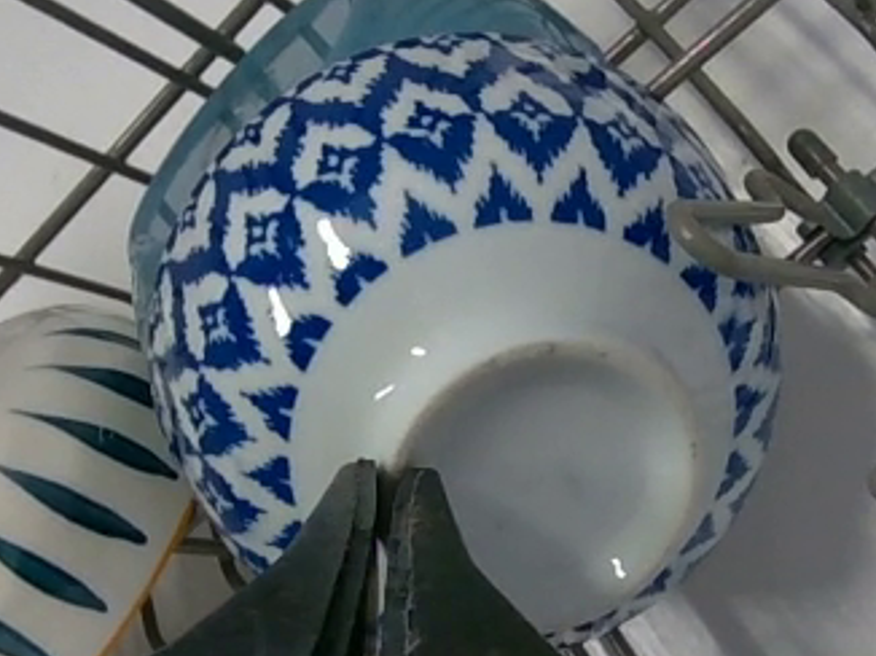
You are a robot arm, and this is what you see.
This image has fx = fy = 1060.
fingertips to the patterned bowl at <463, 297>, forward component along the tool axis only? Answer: 0.018 metres
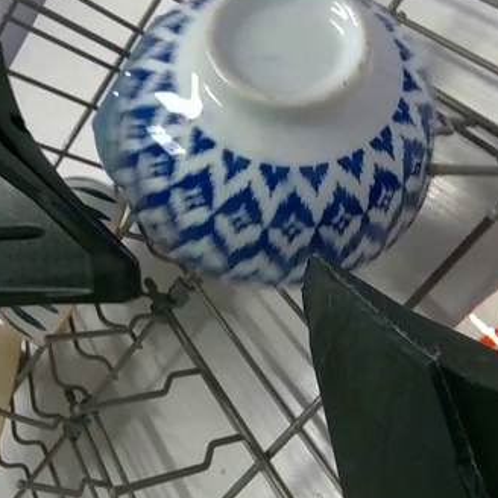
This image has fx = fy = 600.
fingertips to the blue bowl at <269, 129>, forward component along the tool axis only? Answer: 0.037 metres
